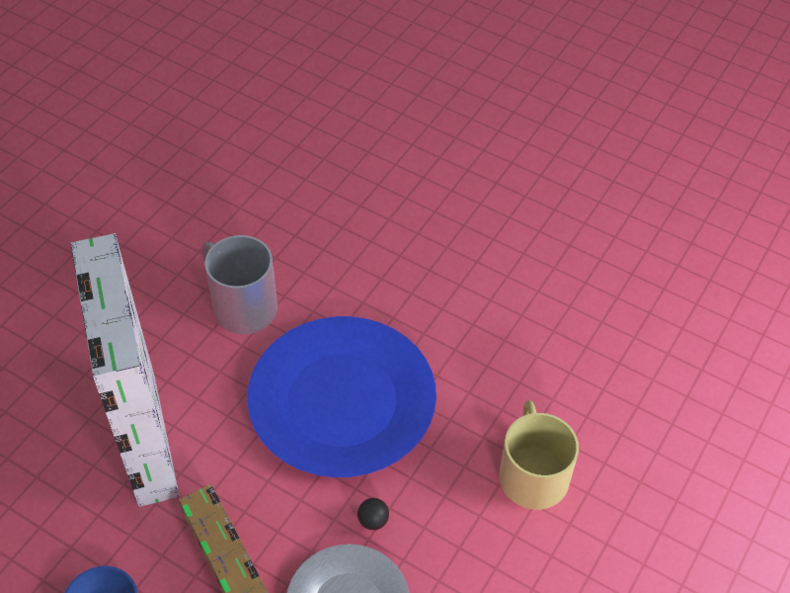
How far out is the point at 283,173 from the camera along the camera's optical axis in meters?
1.821

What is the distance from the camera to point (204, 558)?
1.435 m

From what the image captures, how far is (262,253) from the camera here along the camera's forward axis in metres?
1.615

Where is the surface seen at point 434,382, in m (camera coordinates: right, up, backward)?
(0.054, -0.116, -1.570)

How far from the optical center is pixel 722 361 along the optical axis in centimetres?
162.2

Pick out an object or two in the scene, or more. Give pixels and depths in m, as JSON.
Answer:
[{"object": "ball", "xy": [373, 514], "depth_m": 1.433}, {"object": "mug", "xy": [241, 269], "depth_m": 1.660}]

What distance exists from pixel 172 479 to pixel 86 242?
1.041ft

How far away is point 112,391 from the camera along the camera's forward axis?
1264 millimetres

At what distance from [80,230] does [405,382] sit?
0.555 m

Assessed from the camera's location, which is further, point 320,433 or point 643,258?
point 643,258

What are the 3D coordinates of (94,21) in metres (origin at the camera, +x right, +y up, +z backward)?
(-0.523, 0.478, -2.028)

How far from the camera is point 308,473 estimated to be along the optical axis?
59.34 inches

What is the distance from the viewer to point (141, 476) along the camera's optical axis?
1420 mm

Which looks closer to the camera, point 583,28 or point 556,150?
point 556,150

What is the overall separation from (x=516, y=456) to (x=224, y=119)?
75.5 cm

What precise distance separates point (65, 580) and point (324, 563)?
31.4 centimetres

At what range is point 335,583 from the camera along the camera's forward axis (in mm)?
1414
